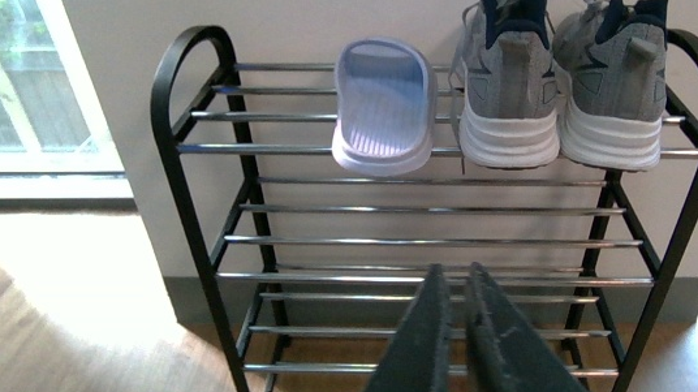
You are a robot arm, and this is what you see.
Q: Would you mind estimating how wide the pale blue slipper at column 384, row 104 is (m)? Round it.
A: 0.09
